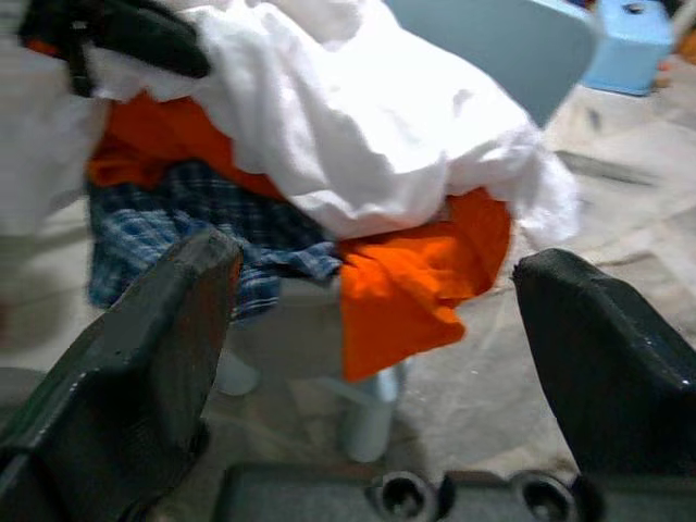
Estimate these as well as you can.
closest to cam between point (270, 195) and point (476, 168)? Answer in a sentence. Answer: Checking point (270, 195) against point (476, 168), the one with less depth is point (476, 168).
Tell me the distance from the viewpoint to point (687, 249). Report lengths in centimetres. Round it. Answer in a sentence. Answer: The distance between the lens and point (687, 249) is 106 centimeters.
i need the depth for point (232, 141)
Report lengths in centimetres. Round it. Answer in a sentence. Answer: The depth at point (232, 141) is 32 centimeters.
Estimate how far from the lens point (102, 27) is. Report lengths in centimetres. Round it. Answer in a sentence. Answer: Measured from the camera, point (102, 27) is 23 centimeters away.
How long would a straight line from point (622, 405) to point (687, 249) be, in centimetres? Round it. Answer in a sentence. Answer: The straight-line distance between point (622, 405) and point (687, 249) is 126 centimeters.
Q: distance between point (102, 27) and point (432, 330), in centimetres? Round it. Answer in a sentence. Answer: The real-world distance between point (102, 27) and point (432, 330) is approximately 27 centimeters.
distance from camera to point (622, 405), in centimetres? Round it. Answer in a sentence. Answer: From where the picture was taken, point (622, 405) is about 7 centimeters away.
